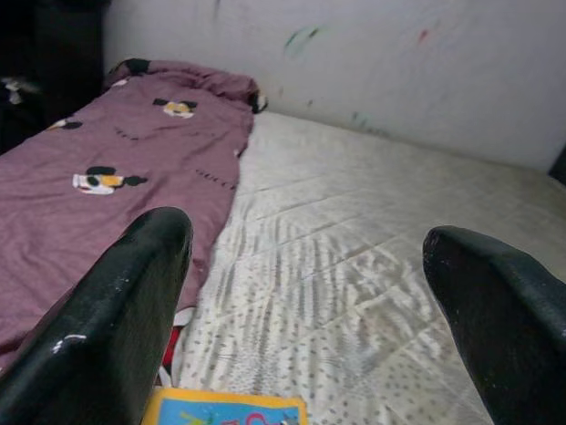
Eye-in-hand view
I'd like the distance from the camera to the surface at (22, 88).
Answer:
109.1 centimetres
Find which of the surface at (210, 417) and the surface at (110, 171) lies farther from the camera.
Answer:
the surface at (110, 171)
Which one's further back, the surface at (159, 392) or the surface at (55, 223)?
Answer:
the surface at (55, 223)
